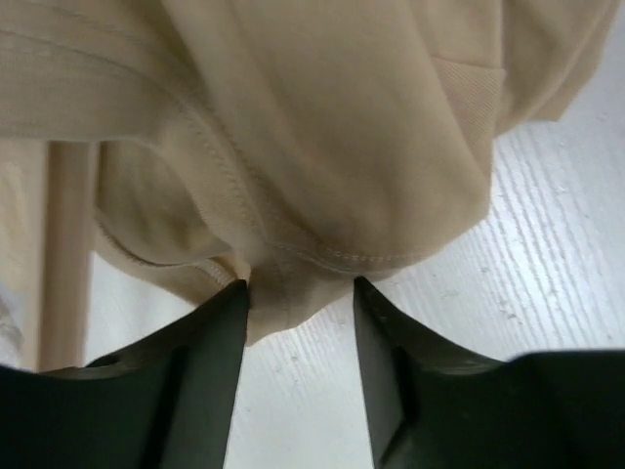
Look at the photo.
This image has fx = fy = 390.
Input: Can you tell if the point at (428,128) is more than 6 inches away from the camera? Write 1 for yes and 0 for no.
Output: 0
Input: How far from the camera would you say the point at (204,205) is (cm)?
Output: The depth is 12.6 centimetres.
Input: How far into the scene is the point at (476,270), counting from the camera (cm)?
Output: The depth is 16.5 centimetres.
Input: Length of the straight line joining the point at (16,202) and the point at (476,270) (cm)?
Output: Looks like 20.9 centimetres.
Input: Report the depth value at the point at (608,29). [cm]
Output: Looks like 12.7 centimetres.
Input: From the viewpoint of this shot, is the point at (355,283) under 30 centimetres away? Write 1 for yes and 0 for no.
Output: 1
